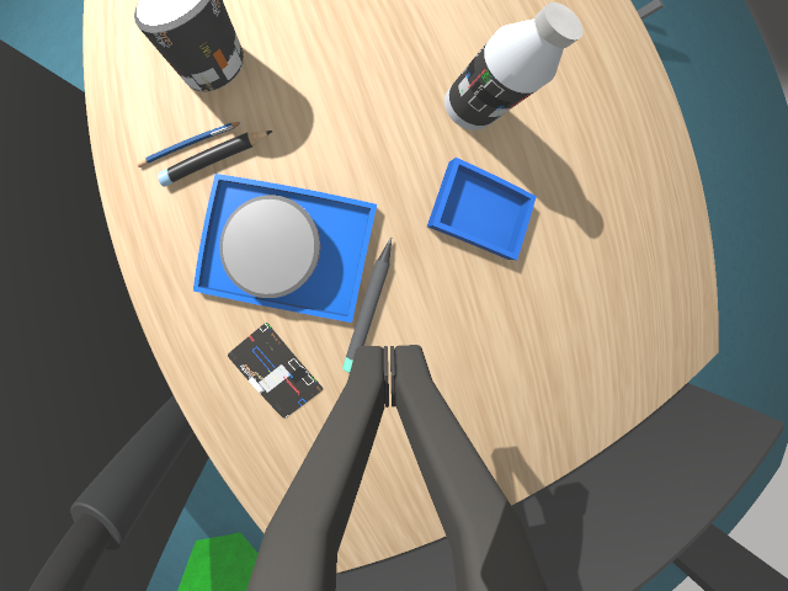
Camera distance of the tray at (482, 209)? Roughly is fine. Write numbers in words. Thirteen inches.
tool tip to the card at (275, 371), in tool frame
Roughly is fine. Write numbers in words. Left by four inches, down by six inches, forward by six inches.
How would the gripper need to translate, in its own coordinates, for its tips to touch the marker at (209, 156)? Roughly is fine. Write numbers in words. Left by six inches, up by two inches, forward by eight inches.
What planar move lines the claw up with the pencil at (187, 143), no forward motion? Roughly is fine. Write numbers in words. Left by seven inches, up by three inches.
Q: fingertip offset to the bottle at (511, 67) in gripper frame? Roughly is fine. Write numbers in words. Right by three inches, up by five inches, forward by six inches.
Estimate the distance between the fingertips and the marker at (368, 304). Roughly is fine. Write numbers in words. Eight inches.
